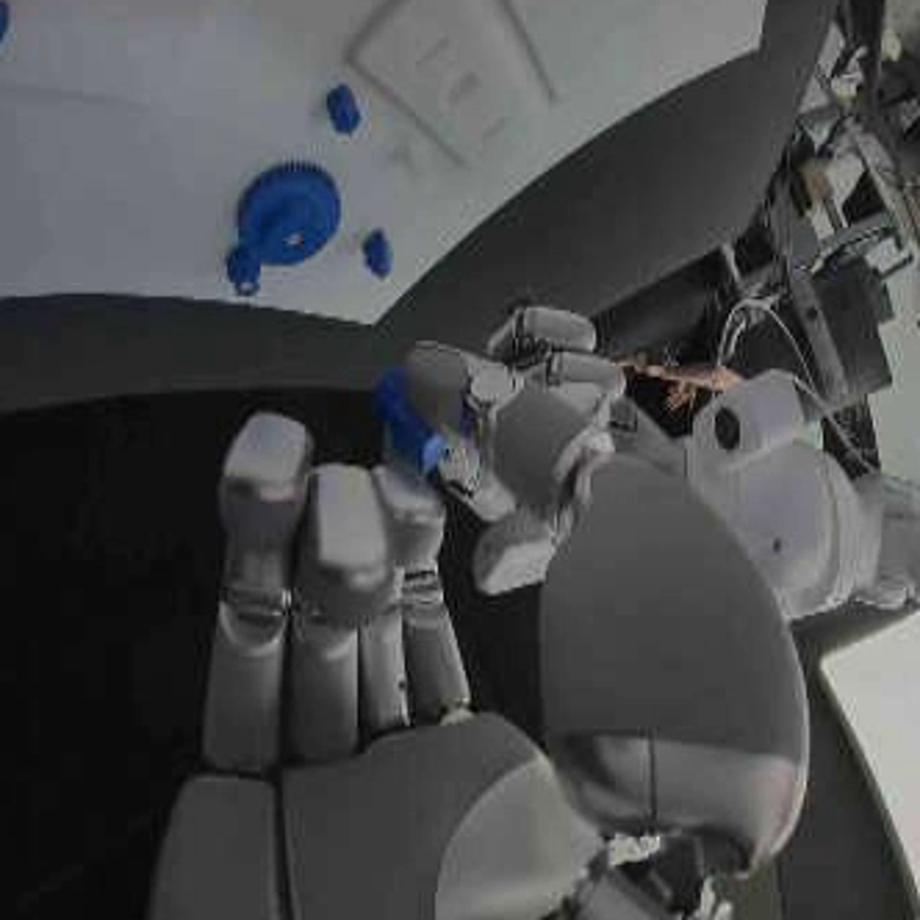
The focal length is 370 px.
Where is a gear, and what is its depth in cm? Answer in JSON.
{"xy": [281, 214], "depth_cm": 16.2}
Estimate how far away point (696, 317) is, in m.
1.44
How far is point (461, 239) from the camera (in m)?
0.29
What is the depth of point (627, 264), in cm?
47.2
